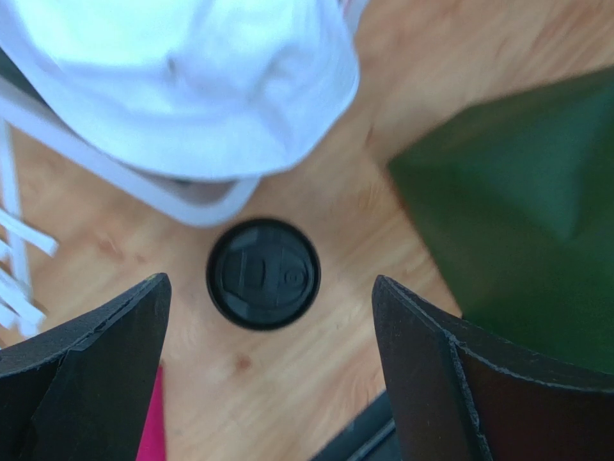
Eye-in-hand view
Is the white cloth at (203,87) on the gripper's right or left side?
Left.

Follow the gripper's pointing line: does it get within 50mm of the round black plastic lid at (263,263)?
Nope.

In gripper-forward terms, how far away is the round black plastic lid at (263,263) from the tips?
Approximately 10.0cm.

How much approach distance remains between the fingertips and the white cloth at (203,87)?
Approximately 14.1cm.

